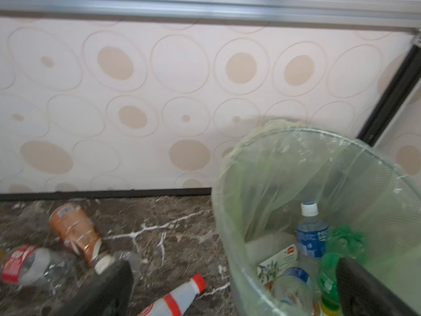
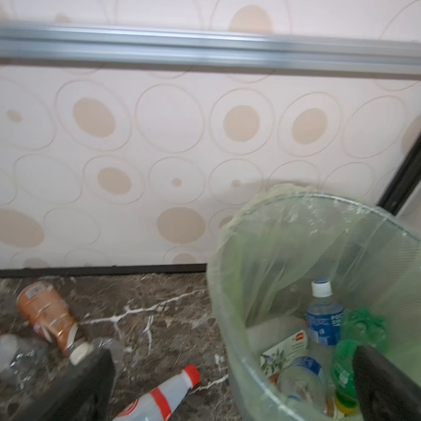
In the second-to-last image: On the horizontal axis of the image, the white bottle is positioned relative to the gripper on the right.
